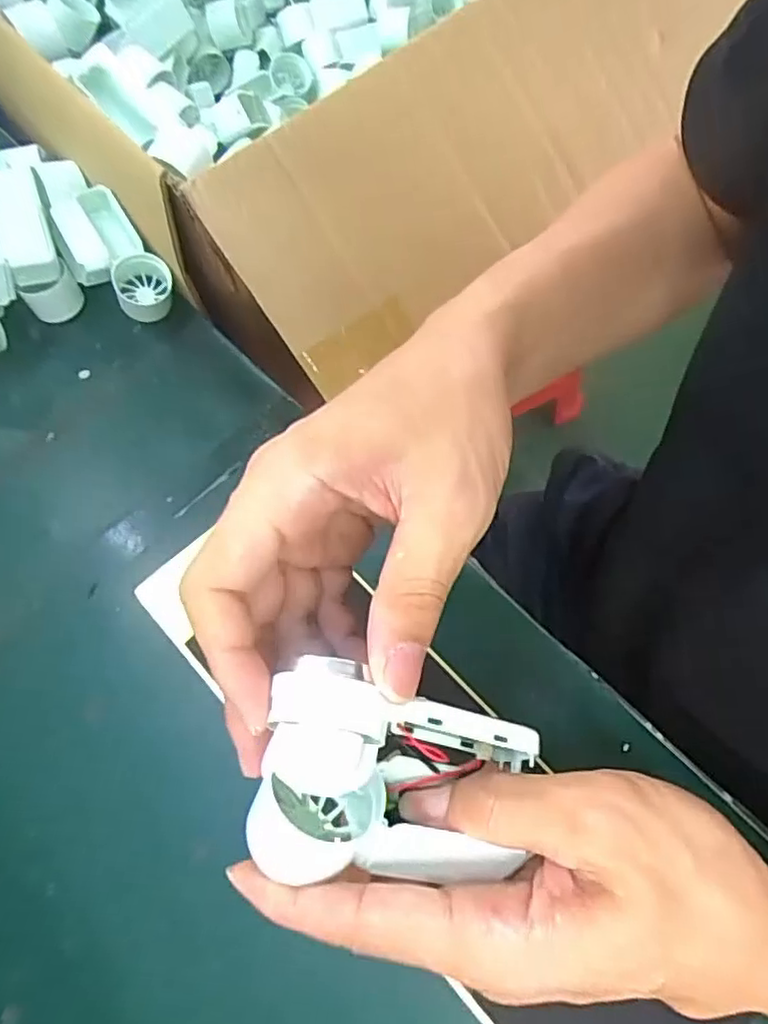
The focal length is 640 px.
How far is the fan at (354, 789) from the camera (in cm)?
20.1
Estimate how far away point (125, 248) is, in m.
0.463
